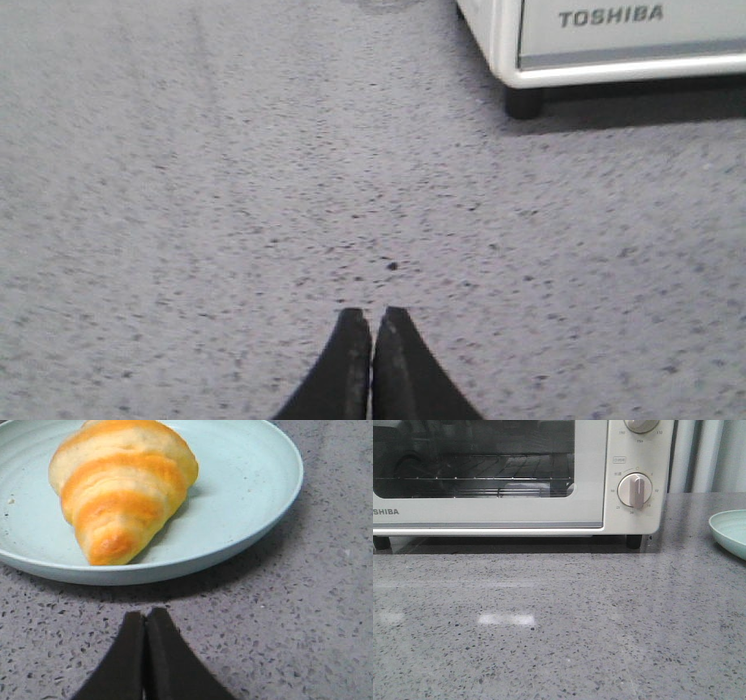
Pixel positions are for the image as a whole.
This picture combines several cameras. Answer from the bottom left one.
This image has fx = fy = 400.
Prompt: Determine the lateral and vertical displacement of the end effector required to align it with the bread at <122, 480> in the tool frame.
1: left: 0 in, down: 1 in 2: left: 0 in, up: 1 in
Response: 2

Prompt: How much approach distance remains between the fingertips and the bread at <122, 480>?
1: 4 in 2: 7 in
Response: 1

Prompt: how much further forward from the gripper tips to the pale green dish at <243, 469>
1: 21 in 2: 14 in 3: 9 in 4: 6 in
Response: 4

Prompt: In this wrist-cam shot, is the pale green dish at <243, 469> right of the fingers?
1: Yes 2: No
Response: 1

